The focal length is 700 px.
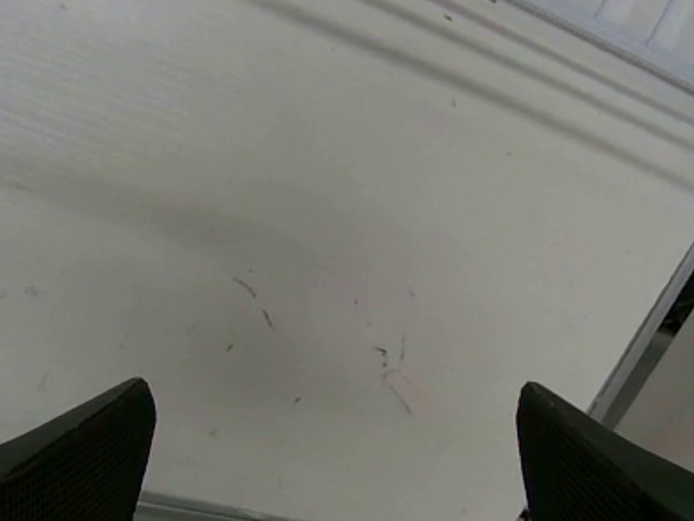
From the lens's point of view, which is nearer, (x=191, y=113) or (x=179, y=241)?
(x=191, y=113)

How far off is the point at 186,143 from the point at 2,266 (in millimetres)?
106

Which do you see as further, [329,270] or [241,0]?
[329,270]

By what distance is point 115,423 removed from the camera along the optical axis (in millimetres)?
124

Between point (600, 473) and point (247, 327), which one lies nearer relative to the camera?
point (600, 473)

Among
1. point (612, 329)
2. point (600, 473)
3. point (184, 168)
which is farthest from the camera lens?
point (612, 329)

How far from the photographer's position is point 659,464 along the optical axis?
3.63 inches

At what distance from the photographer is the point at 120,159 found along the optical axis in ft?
1.069

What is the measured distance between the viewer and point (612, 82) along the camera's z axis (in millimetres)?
353

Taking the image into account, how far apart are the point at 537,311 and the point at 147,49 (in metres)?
0.246

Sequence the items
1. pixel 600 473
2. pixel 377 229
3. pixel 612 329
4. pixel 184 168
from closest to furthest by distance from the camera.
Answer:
pixel 600 473 → pixel 184 168 → pixel 377 229 → pixel 612 329

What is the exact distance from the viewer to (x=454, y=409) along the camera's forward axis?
1.363ft

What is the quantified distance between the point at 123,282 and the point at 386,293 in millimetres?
135

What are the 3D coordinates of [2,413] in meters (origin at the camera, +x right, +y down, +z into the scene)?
(-0.181, 0.080, 0.364)

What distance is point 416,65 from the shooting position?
0.333 m

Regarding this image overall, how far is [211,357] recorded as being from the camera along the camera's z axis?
373 millimetres

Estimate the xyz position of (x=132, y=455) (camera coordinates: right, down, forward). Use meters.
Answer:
(-0.042, 0.038, 0.134)

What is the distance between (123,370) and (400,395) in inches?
6.09

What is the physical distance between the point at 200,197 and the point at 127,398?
217 millimetres

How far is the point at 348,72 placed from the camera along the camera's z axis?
32.9cm

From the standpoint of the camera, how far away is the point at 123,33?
30.6cm

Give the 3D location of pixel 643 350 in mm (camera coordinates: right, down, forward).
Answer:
(185, 56, 427)

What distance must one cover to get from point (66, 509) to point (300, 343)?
0.277 metres
